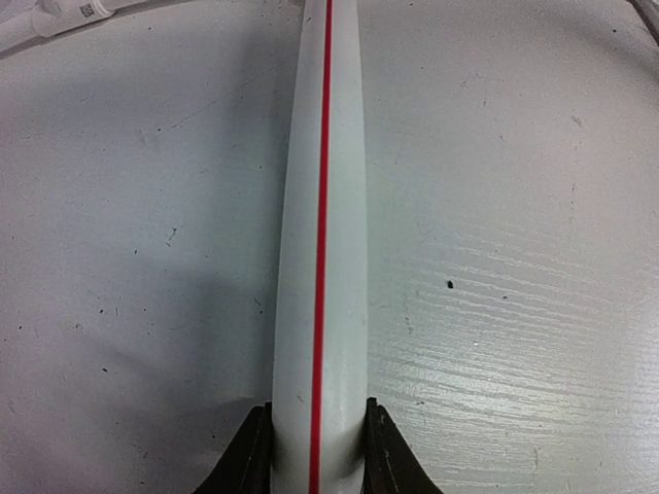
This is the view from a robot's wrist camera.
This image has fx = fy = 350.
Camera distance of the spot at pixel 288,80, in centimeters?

Roughly 14.6 cm.

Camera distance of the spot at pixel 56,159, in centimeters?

Roughly 14.1 cm.

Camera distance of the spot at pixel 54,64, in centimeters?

Roughly 17.7 cm.

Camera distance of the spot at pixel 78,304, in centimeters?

Roughly 11.3 cm.

